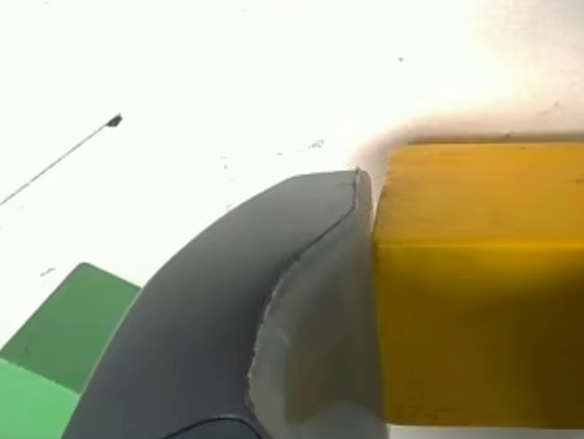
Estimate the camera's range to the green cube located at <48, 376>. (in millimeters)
170

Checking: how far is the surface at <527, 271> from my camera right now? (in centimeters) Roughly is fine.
11

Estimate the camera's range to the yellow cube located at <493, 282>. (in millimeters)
112

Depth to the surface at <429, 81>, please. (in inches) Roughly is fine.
6

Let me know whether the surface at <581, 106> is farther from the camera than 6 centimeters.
yes

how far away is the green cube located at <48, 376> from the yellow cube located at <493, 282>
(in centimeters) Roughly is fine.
11

